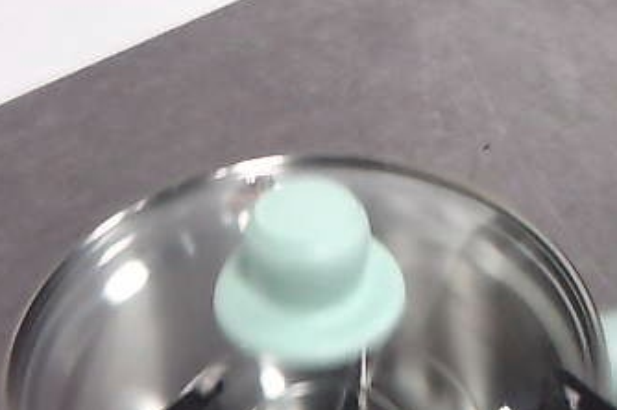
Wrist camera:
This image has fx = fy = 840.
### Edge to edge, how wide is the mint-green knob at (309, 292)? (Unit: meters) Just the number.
0.044

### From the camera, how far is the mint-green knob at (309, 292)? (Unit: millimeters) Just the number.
204

